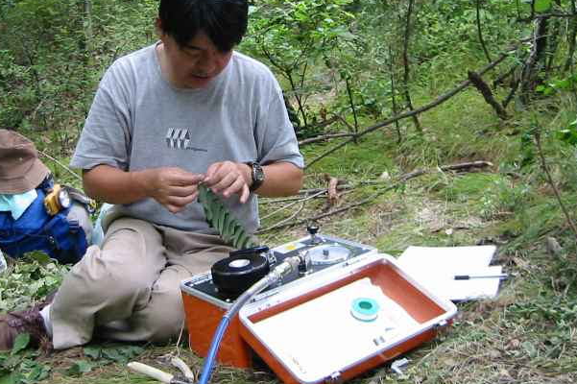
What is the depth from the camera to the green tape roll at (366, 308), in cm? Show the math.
Opposite edges: (350, 309), (379, 309)
True span across the view: about 8.7 cm
Span in pixels = 379 - 350 = 29 px
Focal length: about 660 px
Depth = focal length * true span / span in pixels = 660 * 8.7 / 29 = 198.0 cm
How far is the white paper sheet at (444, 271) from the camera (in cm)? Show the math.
Opposite edges: (402, 269), (503, 267)
True span across the view: about 37.6 cm
Span in pixels = sqrt((503 - 402)^2 + (269 - 267)^2) = 101 px
Depth = focal length * true span / span in pixels = 660 * 37.6 / 101 = 245.7 cm
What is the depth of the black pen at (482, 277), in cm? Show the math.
Opposite edges: (453, 277), (519, 275)
True span across the view: about 24.0 cm
Span in pixels = sqrt((519 - 453)^2 + (277 - 275)^2) = 66 px
Depth = focal length * true span / span in pixels = 660 * 24.0 / 66 = 240.0 cm
